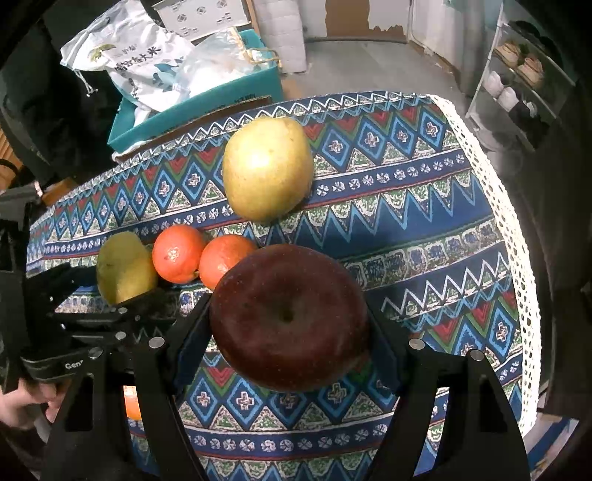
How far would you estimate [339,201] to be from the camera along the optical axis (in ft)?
0.621

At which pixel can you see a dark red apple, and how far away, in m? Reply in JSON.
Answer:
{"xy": [289, 318], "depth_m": 0.086}

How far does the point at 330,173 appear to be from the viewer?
197 mm

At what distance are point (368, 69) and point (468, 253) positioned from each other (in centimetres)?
110.9

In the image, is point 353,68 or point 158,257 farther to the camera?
point 353,68

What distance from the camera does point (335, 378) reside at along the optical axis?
0.271 feet

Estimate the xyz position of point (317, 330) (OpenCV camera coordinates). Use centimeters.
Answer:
(1.2, 3.5, 8.2)

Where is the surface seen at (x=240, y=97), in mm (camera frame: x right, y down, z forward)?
(-78, -243, 333)

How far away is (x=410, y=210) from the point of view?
0.171 metres

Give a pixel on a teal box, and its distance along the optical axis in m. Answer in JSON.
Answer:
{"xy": [199, 103], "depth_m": 0.316}

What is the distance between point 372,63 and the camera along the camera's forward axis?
2.798ft

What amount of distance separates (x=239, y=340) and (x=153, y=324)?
0.480 feet

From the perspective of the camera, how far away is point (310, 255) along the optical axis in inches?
3.99

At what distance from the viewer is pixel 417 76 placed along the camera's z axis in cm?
78.2

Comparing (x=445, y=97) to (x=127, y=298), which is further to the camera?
(x=445, y=97)

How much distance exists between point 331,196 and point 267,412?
0.606ft

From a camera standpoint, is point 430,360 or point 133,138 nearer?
point 430,360

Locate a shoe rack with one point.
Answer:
[518,74]

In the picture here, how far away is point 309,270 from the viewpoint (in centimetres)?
9.5

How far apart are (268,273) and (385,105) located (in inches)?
8.44
